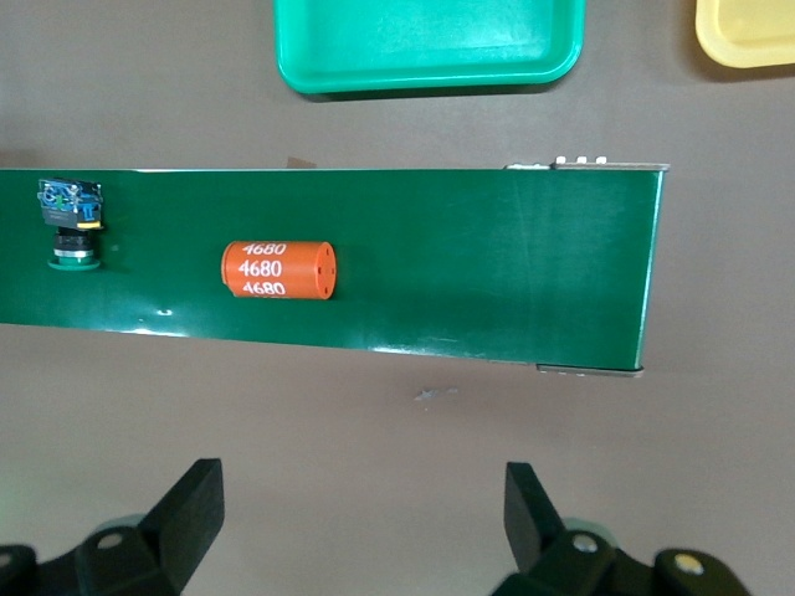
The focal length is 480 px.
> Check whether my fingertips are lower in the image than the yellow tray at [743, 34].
Yes.
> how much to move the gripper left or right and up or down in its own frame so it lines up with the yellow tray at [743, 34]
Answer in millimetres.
Right 274 millimeters and up 238 millimeters.
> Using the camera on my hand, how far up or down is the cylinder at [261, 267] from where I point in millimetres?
Up 61 millimeters.
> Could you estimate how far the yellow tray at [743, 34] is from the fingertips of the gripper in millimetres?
428 millimeters.
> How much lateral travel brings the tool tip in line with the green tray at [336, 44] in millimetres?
Left 44 millimeters.
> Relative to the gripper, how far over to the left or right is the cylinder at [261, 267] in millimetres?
Left 94 millimeters.
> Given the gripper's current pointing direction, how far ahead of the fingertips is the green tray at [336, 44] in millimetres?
293 millimeters.
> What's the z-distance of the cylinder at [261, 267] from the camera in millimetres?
369 millimeters.
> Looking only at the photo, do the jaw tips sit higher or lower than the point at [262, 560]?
Higher.
